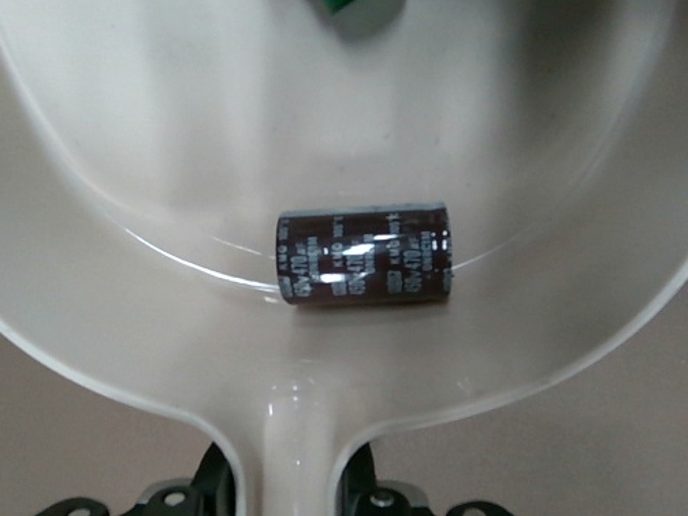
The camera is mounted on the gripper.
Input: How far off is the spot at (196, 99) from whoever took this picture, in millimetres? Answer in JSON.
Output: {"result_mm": 177}
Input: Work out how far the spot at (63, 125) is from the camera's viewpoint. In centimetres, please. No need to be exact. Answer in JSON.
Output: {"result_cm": 17}
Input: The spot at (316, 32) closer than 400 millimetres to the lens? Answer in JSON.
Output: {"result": true}
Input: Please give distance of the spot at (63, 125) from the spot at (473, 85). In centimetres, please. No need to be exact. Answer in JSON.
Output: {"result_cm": 14}
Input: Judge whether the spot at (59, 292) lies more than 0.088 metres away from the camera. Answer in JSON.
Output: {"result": true}
